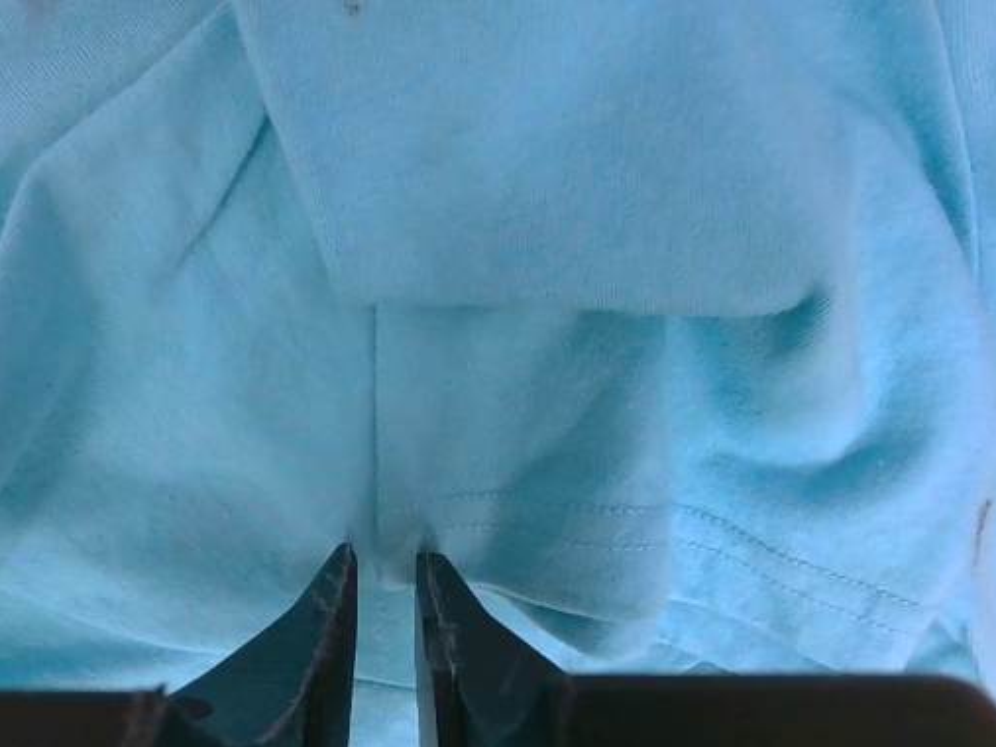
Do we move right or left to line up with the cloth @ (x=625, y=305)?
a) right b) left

a)

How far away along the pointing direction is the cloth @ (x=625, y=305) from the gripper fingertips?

0.3 inches

